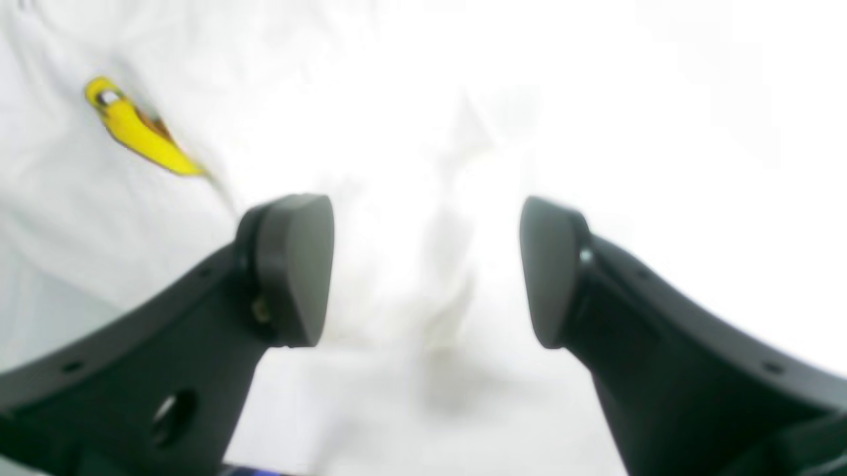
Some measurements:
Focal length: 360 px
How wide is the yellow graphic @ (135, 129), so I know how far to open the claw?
2.2 centimetres

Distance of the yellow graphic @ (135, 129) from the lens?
19.3 centimetres

